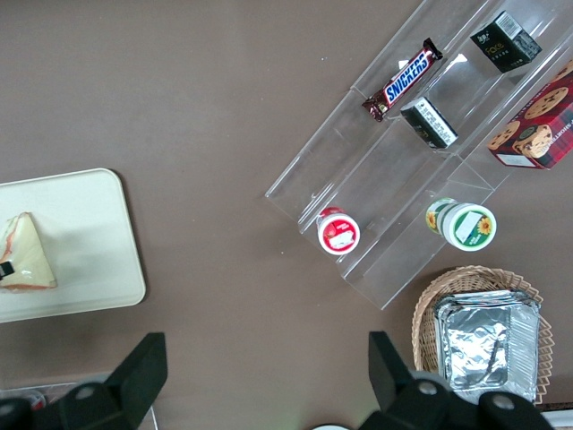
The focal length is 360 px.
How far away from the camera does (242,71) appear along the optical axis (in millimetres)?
580

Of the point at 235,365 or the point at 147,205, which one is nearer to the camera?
the point at 147,205

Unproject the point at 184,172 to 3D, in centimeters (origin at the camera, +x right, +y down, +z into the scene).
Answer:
(-18.5, -6.9, 61.4)

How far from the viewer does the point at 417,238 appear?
59.3 centimetres

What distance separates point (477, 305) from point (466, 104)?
32.7cm

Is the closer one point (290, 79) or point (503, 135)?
point (503, 135)

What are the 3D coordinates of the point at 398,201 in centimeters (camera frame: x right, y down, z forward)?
(18.4, -1.9, 61.2)

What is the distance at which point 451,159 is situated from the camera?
0.566 metres

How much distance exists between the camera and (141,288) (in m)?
0.652

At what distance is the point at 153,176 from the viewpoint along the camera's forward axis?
61.7 centimetres

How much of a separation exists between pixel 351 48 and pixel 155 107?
13.18 inches

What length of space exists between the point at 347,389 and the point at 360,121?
500 millimetres

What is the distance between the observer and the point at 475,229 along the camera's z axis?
0.387 meters

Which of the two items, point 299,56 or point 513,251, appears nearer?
point 299,56

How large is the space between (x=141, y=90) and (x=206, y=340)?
459 millimetres

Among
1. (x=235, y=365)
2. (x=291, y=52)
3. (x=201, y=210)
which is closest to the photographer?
(x=291, y=52)

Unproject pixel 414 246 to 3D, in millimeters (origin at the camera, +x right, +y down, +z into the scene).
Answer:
(206, 58, 596)

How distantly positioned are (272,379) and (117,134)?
0.525m

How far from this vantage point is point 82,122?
1.974 ft

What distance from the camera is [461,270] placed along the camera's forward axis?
0.595 meters

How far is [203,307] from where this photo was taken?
659 millimetres

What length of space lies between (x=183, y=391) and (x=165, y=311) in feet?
0.552

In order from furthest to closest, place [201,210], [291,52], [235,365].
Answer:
[235,365] → [201,210] → [291,52]
